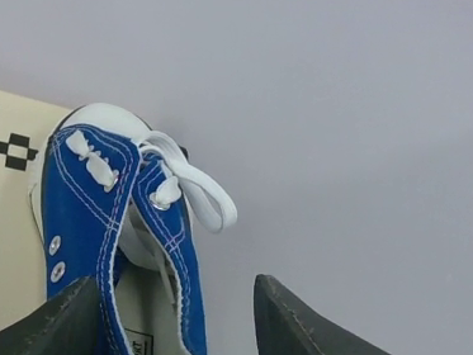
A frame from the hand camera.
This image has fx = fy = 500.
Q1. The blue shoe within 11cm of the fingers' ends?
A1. yep

